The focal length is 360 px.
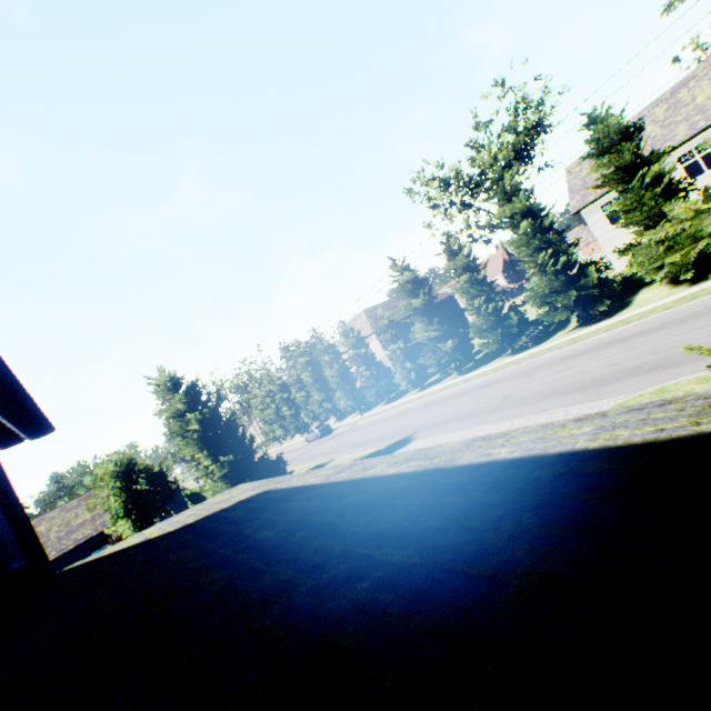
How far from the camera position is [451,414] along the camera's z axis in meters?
19.8

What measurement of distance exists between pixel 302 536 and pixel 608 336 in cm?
2027

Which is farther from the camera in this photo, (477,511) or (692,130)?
(692,130)

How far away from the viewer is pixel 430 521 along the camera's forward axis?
2295mm

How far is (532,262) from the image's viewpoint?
23219 millimetres

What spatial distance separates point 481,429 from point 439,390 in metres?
14.7

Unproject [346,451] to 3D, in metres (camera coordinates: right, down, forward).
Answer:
(-0.70, 7.10, 26.25)

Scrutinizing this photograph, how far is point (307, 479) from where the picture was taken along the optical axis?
731 centimetres

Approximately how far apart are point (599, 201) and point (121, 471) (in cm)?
3934

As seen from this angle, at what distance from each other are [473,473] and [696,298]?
19457 mm

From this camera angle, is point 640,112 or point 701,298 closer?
point 701,298

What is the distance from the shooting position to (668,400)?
3.10m

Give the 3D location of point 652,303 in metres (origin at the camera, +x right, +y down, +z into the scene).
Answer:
(15.92, -2.77, 19.05)

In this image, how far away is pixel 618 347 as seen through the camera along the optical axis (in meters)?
15.5

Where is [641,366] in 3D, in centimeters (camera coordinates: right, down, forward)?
(979, 36, 1216)

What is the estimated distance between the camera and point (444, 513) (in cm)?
234

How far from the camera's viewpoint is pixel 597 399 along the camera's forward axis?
11523 mm

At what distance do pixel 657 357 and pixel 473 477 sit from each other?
43.2 ft

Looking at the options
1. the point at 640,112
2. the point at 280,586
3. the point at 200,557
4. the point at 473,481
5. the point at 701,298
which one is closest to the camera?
the point at 280,586

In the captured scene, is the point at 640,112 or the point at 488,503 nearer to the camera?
the point at 488,503

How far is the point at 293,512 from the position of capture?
14.1 feet

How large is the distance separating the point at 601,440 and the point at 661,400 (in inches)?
41.6

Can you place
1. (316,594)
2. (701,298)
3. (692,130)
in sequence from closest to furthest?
(316,594) → (701,298) → (692,130)
